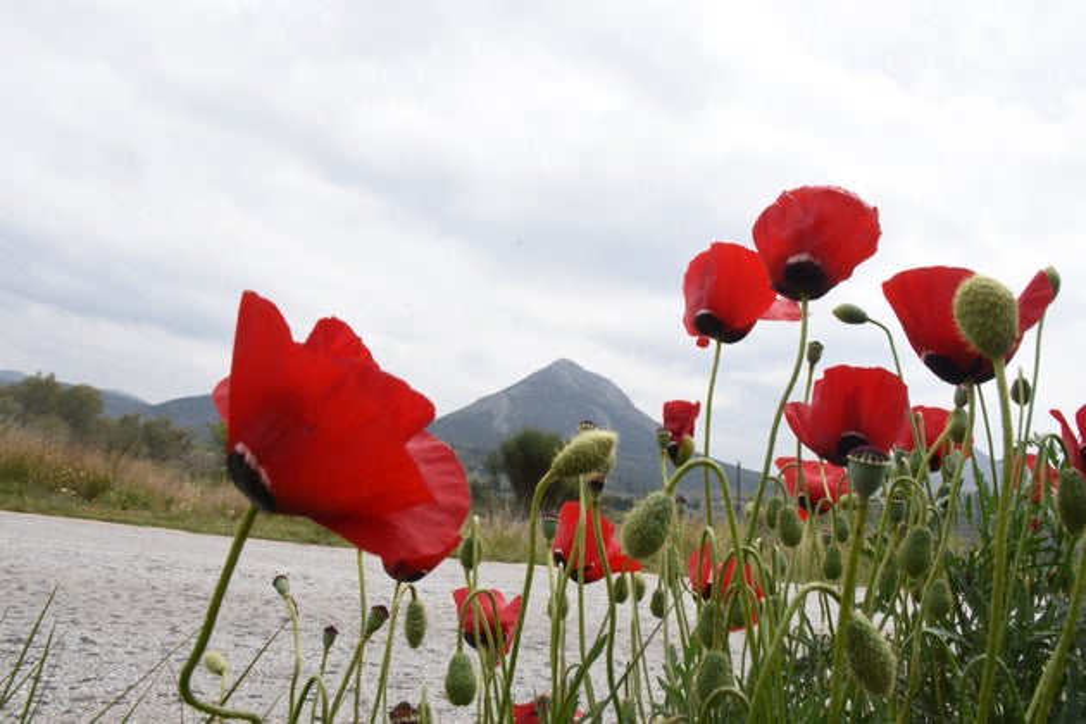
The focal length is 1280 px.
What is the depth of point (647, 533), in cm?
41.6
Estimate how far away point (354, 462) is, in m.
0.322
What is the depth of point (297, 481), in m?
0.329
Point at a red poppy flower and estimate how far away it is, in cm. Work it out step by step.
Location: (338, 440)
Endpoints: (235, 337), (449, 550)
Span in pixels = √((449 - 235)² + (550 - 337)²) = 302 px
Real span ≈ 7.7 cm
Depth = focal length × real span / span in pixels = 1280 × 7.7 / 302 = 32.6 cm
